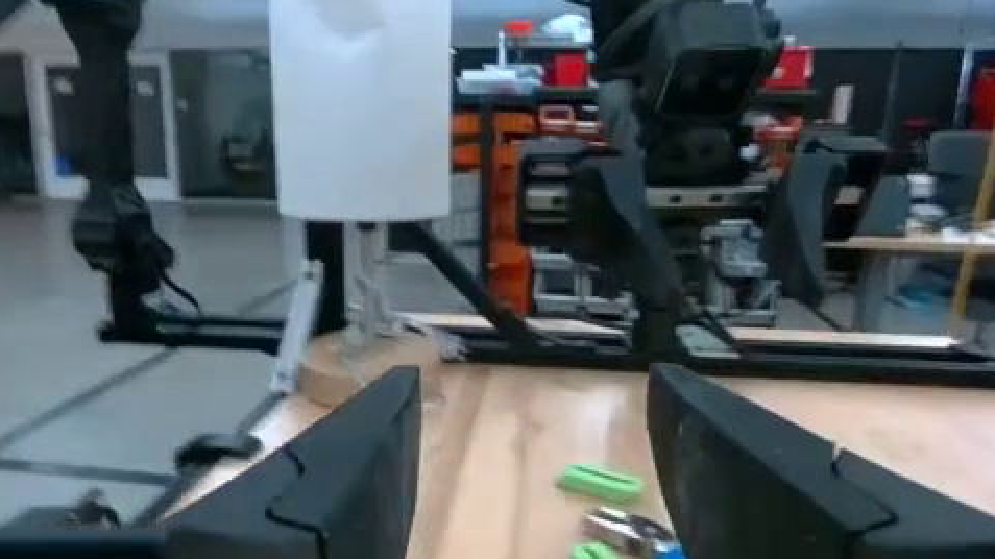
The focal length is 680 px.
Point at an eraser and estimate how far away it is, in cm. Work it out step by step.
Position in the image: (593, 480)
Edge pixels: (561, 473), (642, 494)
Size in the image = √((642 - 561)² + (494 - 473)²) = 84 px
True size ≈ 5.7 cm
Distance = focal length × true size / size in the image = 680 × 5.7 / 84 = 46.1 cm
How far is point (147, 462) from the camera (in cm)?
223.2
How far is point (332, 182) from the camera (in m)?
0.56
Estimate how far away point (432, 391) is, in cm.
63.1
